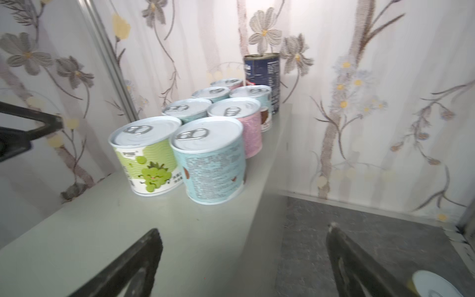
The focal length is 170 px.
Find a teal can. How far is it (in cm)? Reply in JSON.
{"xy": [206, 142], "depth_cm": 16.1}
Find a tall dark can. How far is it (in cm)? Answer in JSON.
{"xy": [261, 65], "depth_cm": 30.9}
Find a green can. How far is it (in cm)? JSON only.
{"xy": [139, 142], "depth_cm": 17.2}
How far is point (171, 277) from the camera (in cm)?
12.1
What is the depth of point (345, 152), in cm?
53.8
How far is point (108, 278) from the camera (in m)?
0.06
